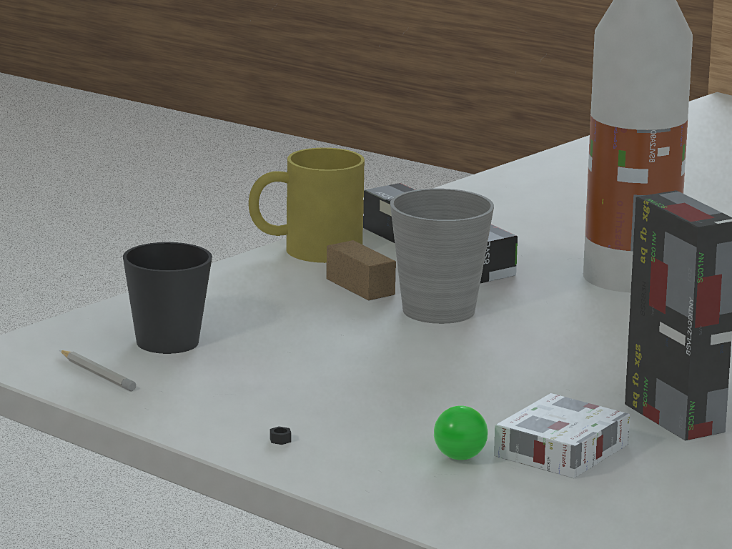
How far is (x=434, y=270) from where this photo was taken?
267.3 cm

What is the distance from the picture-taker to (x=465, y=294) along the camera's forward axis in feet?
8.830

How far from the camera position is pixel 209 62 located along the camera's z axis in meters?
6.273

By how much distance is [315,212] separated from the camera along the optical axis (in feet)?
9.276

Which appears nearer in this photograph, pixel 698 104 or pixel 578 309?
pixel 578 309

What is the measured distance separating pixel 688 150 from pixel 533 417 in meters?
0.842

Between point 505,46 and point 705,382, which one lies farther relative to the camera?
point 505,46

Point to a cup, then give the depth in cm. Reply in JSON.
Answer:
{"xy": [440, 251], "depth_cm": 266.4}

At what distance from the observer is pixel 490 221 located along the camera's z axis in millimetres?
2684

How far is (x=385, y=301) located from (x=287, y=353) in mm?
160

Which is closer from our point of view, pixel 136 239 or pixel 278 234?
pixel 278 234

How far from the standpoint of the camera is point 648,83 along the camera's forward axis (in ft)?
8.916

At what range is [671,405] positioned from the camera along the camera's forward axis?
2.464 meters

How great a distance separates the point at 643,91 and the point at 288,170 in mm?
347

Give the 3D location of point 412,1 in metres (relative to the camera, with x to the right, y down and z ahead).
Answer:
(0.091, -0.532, 5.956)

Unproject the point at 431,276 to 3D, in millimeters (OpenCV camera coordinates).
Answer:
(57, 2, 2676)

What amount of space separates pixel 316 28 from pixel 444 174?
406 mm

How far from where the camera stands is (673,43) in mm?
2713
